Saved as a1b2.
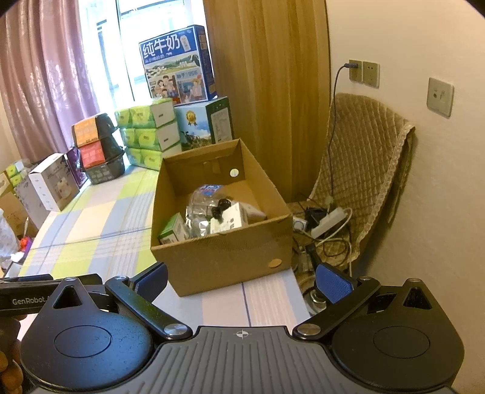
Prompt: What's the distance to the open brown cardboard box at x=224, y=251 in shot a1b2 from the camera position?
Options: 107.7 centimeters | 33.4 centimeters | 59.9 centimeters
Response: 33.4 centimeters

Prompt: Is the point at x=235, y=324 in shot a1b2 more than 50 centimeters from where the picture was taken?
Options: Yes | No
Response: No

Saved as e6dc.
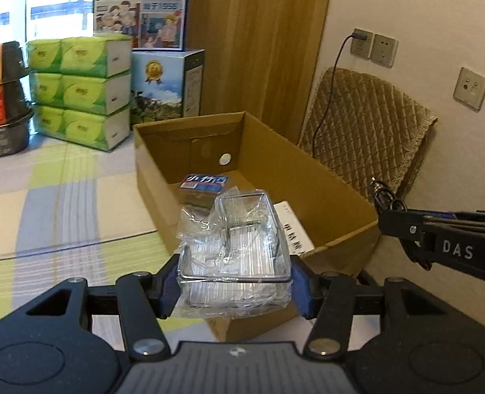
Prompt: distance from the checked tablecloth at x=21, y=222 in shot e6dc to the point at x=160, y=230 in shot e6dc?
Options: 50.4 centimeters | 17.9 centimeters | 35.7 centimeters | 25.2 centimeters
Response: 25.2 centimeters

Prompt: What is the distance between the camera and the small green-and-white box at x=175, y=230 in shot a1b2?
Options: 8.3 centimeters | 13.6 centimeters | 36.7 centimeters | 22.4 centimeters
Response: 36.7 centimeters

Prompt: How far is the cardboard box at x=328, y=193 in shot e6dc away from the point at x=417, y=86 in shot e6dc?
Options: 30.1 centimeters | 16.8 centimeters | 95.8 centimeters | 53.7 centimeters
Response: 53.7 centimeters

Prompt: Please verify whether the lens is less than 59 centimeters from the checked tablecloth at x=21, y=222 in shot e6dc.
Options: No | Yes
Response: Yes

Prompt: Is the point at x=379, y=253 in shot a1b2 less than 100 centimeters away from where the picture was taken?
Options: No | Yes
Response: Yes

